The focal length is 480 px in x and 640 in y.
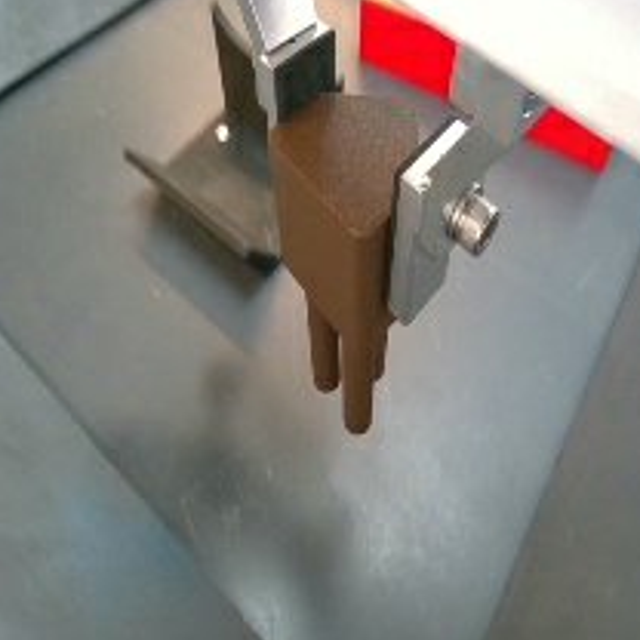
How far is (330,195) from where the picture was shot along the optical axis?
118mm

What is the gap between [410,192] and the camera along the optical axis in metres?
0.102

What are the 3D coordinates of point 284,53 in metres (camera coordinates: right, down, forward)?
(-0.009, -0.053, 0.128)

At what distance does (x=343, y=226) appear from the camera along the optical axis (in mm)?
115

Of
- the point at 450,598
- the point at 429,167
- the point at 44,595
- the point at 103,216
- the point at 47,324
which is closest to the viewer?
the point at 429,167

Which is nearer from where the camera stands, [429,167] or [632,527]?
[429,167]

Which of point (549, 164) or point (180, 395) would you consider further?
point (549, 164)

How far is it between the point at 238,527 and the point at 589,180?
1.107 ft

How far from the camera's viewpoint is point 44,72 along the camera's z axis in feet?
1.489

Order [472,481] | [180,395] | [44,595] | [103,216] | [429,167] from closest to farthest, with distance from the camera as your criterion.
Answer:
1. [429,167]
2. [44,595]
3. [472,481]
4. [180,395]
5. [103,216]

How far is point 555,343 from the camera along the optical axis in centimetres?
31.7

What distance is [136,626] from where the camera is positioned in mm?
207

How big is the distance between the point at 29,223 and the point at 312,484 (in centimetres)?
26.9

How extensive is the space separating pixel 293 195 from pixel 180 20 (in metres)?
0.435

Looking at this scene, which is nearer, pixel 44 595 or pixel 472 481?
pixel 44 595

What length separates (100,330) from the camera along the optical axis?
1.070ft

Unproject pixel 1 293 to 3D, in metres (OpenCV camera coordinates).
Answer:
(-0.224, -0.014, 0.341)

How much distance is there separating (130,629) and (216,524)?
6.9 centimetres

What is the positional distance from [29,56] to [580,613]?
0.530 m

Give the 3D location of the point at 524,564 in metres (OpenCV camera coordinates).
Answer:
(0.107, 0.096, 0.245)

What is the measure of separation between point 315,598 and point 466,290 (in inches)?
7.30

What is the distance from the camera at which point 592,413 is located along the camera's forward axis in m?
0.277

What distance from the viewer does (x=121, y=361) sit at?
1.035 ft
